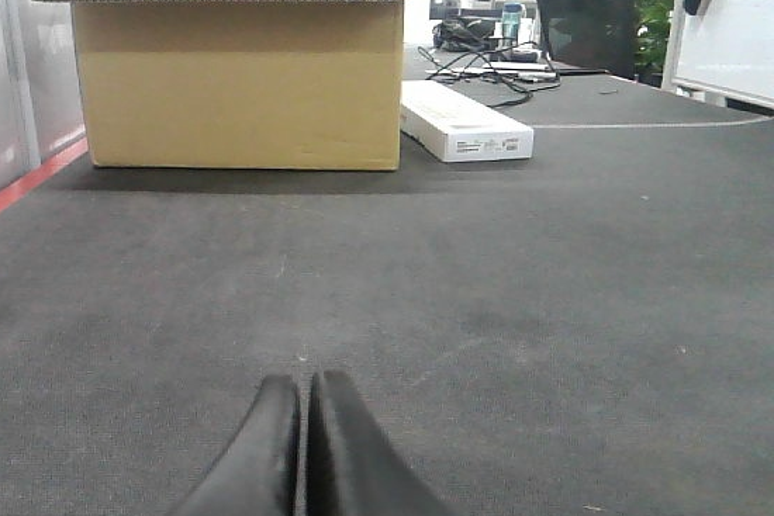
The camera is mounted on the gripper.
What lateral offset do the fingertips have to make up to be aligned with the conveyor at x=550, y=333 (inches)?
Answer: 7.3 in to the right.
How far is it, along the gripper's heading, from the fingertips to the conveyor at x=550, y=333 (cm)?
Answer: The conveyor at x=550, y=333 is 36.4 cm ahead.
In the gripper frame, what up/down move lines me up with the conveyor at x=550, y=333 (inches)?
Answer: It's 7.3 in down.
